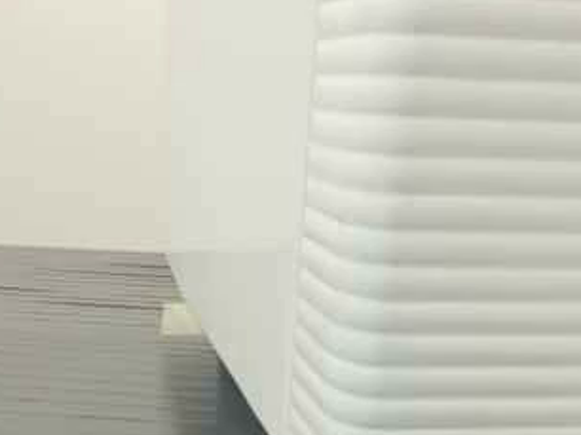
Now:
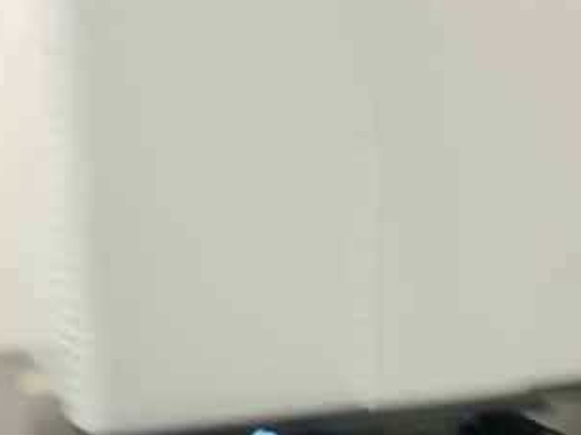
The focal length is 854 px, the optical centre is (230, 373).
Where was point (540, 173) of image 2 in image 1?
out of view
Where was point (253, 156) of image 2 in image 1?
out of view
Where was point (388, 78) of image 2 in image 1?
out of view
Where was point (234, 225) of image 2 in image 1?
out of view
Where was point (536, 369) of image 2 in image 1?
out of view
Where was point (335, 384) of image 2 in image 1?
out of view
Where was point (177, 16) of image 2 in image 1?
out of view
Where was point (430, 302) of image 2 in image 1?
out of view
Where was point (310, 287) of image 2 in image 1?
out of view
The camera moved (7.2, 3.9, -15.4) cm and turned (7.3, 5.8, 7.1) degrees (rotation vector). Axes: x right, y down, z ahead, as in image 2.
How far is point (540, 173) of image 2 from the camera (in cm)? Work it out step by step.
In image 1: out of view, so can't triangulate
Estimated depth ≈ 38.1 cm
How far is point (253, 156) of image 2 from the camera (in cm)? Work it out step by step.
In image 1: out of view, so can't triangulate
Estimated depth ≈ 35.2 cm
